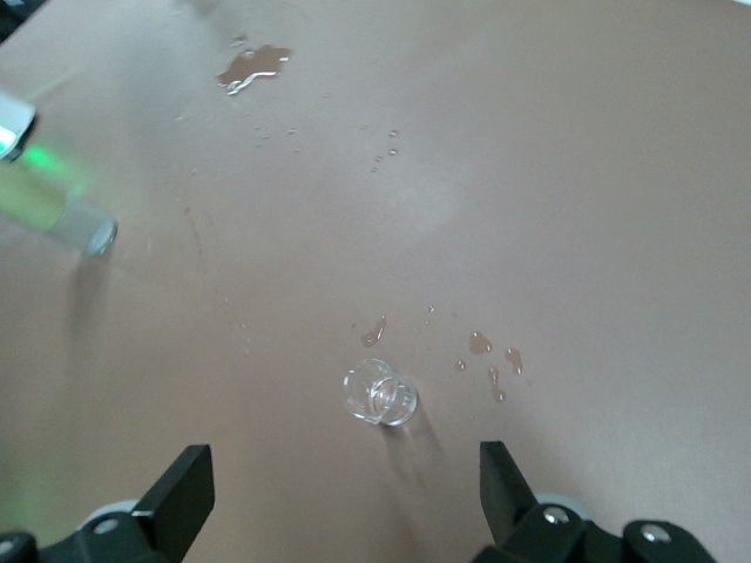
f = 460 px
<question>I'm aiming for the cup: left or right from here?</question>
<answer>right</answer>
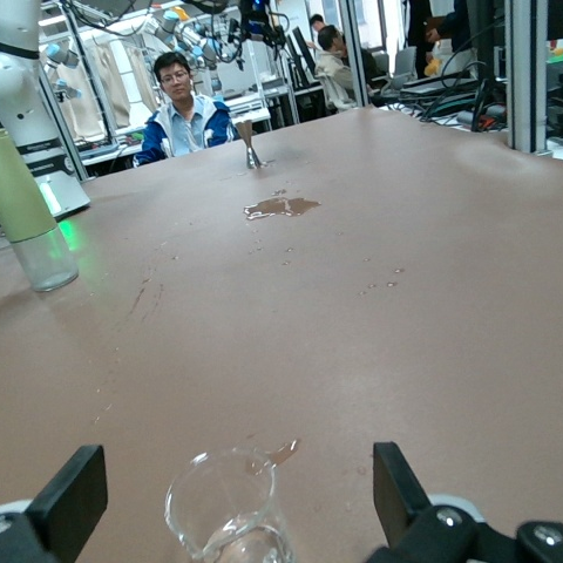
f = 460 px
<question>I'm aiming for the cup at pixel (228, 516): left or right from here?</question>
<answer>left</answer>
